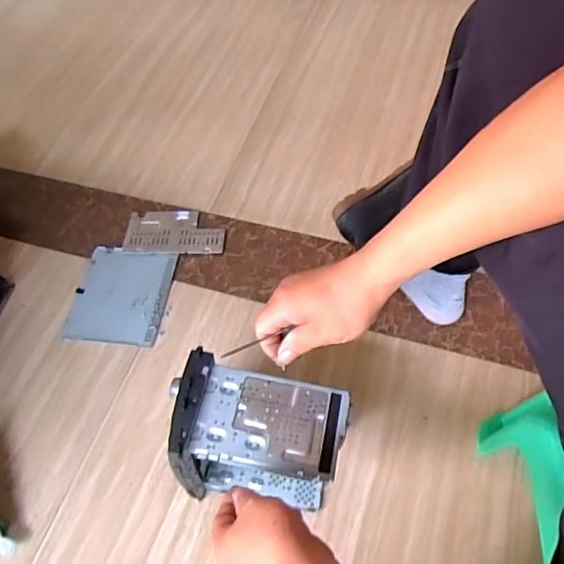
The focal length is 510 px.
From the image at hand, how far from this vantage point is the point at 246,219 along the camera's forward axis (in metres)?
0.93

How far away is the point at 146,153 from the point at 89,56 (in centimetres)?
39.8

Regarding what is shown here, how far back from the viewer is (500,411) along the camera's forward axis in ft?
2.35

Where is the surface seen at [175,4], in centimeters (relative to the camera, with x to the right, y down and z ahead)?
(-28.2, -74.0, 136.7)

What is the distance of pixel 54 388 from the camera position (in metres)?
0.78

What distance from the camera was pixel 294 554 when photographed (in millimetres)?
360

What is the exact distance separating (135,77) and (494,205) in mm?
1093

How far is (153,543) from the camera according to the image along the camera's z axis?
2.183 feet

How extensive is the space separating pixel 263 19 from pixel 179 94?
0.29 meters

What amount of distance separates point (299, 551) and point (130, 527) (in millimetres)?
401

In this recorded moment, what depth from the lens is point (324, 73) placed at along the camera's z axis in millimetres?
1113

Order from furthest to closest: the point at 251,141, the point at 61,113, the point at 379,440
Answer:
the point at 61,113
the point at 251,141
the point at 379,440

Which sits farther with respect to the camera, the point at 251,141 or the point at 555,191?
the point at 251,141

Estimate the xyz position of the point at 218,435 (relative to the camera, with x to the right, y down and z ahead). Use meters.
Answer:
(-0.065, 0.158, 0.530)

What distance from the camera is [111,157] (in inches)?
41.19

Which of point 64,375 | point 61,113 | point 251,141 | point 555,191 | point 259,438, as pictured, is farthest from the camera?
point 61,113

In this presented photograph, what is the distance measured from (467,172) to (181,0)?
4.197 feet

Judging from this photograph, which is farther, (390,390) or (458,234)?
(390,390)

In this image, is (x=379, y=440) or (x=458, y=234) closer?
(x=458, y=234)

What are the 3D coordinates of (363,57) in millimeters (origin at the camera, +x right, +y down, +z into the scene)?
(182, -500, 1142)

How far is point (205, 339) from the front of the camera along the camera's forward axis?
80.5cm

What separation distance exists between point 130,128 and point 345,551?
2.966 ft

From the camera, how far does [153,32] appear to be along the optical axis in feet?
4.25
